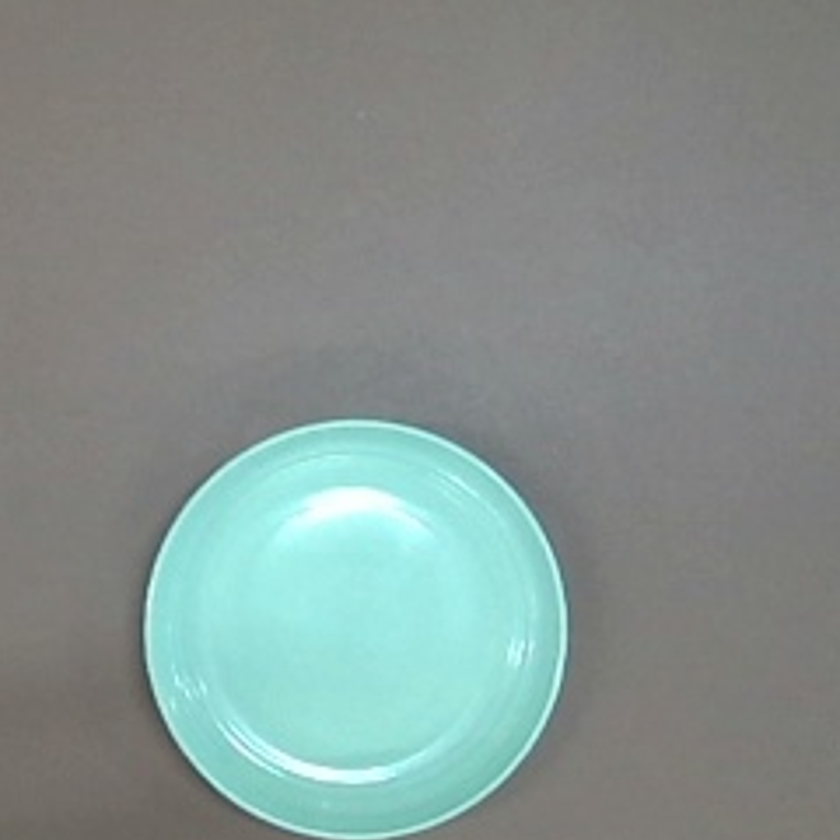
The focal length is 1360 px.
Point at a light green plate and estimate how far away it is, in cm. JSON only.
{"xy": [358, 593], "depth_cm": 65.4}
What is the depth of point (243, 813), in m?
0.663
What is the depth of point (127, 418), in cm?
66.1
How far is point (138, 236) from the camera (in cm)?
65.9
